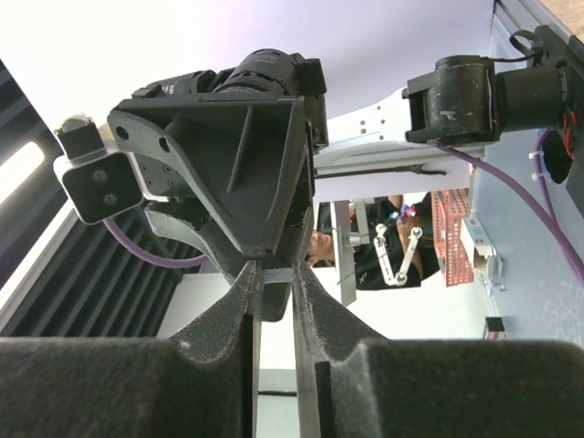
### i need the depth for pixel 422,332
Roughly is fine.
2.74 meters.

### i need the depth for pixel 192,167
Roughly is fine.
0.18 meters.

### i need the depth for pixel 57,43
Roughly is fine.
0.74 meters.

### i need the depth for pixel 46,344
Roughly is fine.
0.03 meters.

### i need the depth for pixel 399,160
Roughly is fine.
0.92 meters.

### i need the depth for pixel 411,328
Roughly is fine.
2.78 meters.

